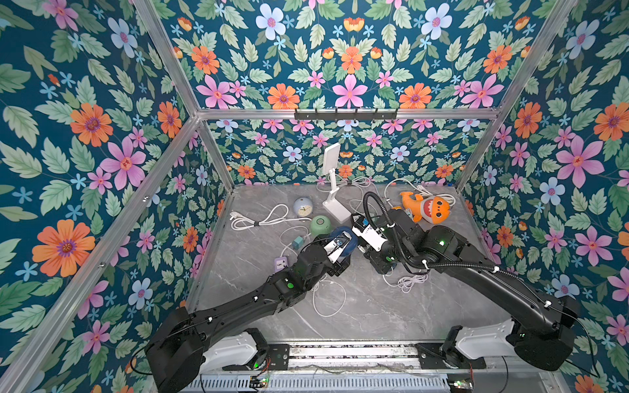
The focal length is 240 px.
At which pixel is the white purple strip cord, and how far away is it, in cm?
(278, 214), 111.6 cm
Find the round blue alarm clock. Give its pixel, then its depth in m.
(303, 206), 1.043 m
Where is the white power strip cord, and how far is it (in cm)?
(422, 190), 117.9 cm
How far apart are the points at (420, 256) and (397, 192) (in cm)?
76.4
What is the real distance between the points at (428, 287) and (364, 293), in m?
0.242
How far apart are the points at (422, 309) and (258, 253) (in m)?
0.665
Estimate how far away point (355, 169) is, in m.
1.192
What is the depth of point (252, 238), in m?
1.040
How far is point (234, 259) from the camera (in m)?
0.976
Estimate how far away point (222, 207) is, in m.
1.202
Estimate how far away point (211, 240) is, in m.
1.083
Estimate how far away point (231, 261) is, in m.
0.970
